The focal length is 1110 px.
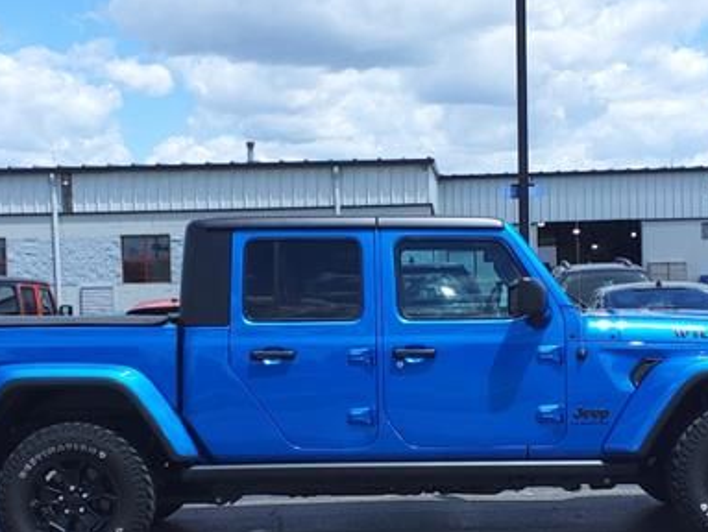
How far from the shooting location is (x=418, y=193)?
33.4 meters

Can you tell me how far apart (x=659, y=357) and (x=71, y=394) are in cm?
325

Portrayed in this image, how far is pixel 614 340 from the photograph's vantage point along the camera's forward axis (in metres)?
6.03

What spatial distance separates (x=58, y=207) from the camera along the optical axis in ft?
111

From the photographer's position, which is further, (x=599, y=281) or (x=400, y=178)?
(x=400, y=178)

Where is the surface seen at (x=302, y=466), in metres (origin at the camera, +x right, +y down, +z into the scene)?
(-0.28, 1.09, 5.98)

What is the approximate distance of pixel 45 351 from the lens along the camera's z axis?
6.04 meters

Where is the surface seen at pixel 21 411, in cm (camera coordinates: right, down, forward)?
(-187, 81, 620)

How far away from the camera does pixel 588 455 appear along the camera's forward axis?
6012 mm

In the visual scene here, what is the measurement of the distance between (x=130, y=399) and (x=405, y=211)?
26902 millimetres

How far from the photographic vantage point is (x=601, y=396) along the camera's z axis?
19.7ft

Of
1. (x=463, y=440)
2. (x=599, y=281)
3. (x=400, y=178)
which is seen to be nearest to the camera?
(x=463, y=440)

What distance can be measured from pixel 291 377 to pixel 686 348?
2.18 m

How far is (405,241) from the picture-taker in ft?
20.2

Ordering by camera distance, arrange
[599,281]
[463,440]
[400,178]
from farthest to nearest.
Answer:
[400,178] → [599,281] → [463,440]

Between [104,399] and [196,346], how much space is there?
2.06ft

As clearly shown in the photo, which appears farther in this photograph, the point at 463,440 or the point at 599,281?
the point at 599,281

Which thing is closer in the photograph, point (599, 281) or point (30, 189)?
point (599, 281)

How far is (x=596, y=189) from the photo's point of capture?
3847 cm

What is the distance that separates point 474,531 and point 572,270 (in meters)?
10.2

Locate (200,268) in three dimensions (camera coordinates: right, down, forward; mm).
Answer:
(-843, 17, 6115)

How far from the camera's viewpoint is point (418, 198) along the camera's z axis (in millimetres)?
33320

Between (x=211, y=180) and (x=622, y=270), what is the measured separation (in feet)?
63.6
